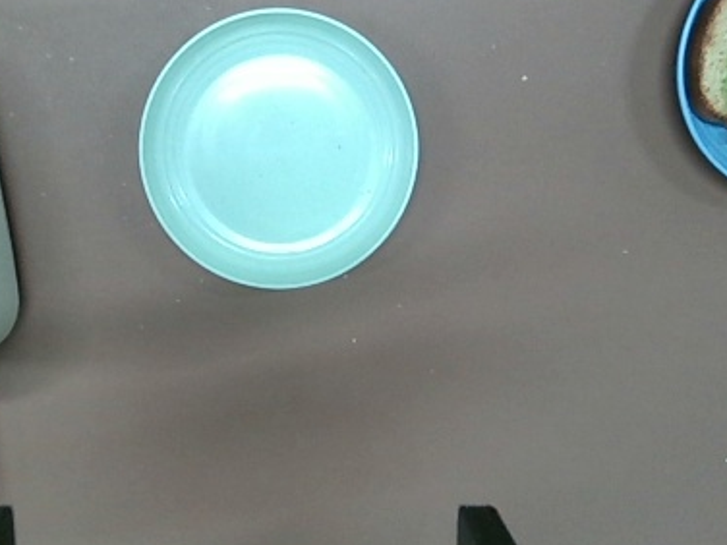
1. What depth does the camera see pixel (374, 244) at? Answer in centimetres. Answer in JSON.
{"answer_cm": 55.4}
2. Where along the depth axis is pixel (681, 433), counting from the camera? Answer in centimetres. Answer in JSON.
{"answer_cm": 63.8}
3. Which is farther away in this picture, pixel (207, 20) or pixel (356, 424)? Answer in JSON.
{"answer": "pixel (356, 424)"}
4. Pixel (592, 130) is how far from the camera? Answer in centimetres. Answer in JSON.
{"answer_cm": 57.6}
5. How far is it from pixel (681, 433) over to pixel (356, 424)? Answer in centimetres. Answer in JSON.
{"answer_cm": 26.4}
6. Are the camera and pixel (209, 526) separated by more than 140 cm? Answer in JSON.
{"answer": false}
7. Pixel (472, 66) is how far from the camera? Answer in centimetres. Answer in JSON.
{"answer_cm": 55.6}
